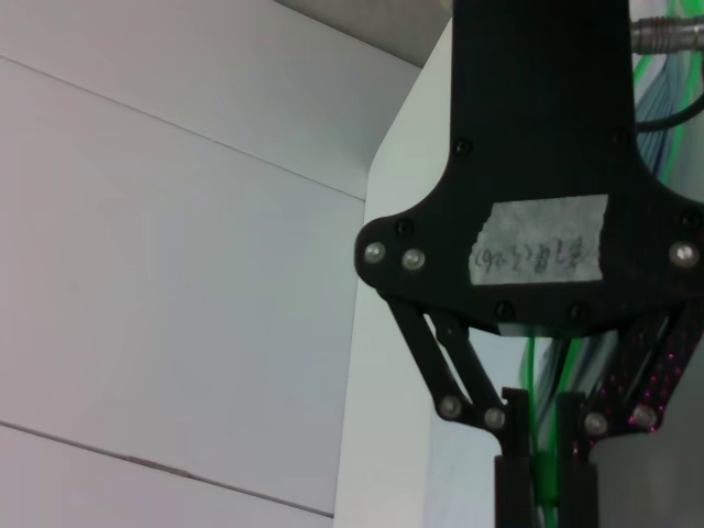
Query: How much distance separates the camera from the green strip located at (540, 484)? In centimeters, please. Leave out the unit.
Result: 15.4
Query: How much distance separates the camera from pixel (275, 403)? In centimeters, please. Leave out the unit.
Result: 57.1
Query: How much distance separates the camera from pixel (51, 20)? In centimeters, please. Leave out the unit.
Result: 75.5
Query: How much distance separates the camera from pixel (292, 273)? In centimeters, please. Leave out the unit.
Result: 67.7
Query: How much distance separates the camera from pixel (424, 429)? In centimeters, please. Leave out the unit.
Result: 41.8
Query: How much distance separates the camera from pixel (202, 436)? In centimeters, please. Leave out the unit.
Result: 52.5
